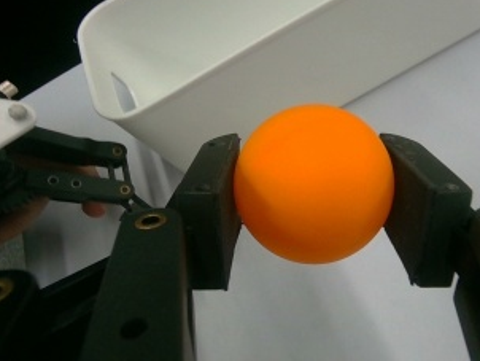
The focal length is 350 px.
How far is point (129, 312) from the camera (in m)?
0.05
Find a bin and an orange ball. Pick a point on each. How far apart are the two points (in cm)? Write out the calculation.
Bin: pixel (282, 45), depth ≈ 17.7 cm
Orange ball: pixel (313, 180), depth ≈ 7.9 cm
Gap in the image plane ≈ 6.7 cm
Depth gap = 17.7 - 7.9 = 9.8 cm
Distance = sqrt(gap in the image plane^2 + depth gap^2) = sqrt(6.7^2 + 9.8^2) = 11.9 cm
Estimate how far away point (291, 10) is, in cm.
27.2
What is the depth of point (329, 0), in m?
0.17
